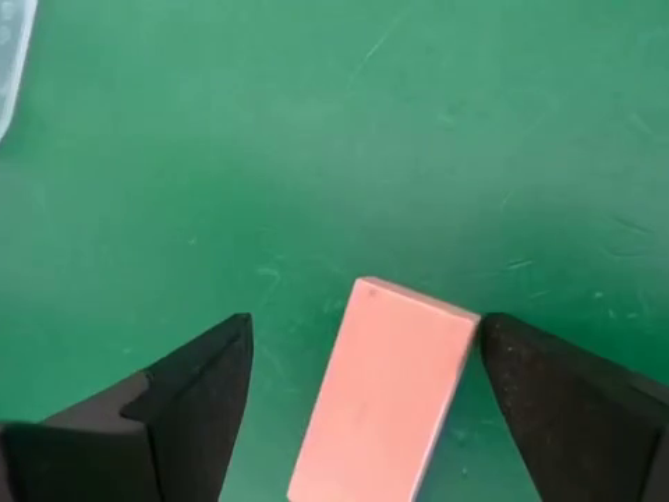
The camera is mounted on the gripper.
**Question:** How far into the scene is the flat peach-orange rectangular block at pixel (385, 391), counting from the camera? No need to be exact.
**Answer:** 108 millimeters

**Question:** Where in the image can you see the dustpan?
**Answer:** not visible

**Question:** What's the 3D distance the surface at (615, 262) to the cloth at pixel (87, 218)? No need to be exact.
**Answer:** not found

